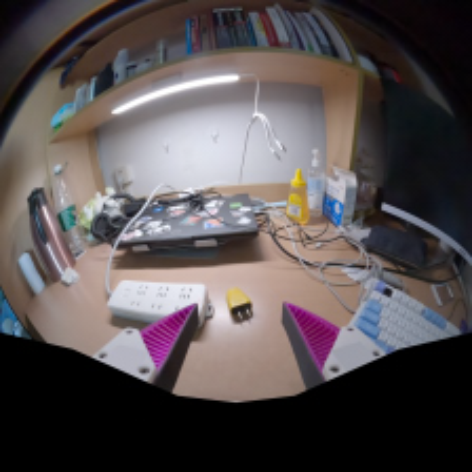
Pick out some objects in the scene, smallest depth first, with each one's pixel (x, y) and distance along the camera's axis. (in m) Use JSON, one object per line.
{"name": "white power strip", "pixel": [133, 300], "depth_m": 0.257}
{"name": "yellow plug adapter", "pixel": [239, 306], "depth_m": 0.276}
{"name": "black laptop with stickers", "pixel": [220, 220], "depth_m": 0.415}
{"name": "blue and white box", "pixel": [340, 203], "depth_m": 0.440}
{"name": "yellow glue bottle", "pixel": [298, 209], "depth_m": 0.475}
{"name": "clear plastic bottle", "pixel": [317, 171], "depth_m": 0.489}

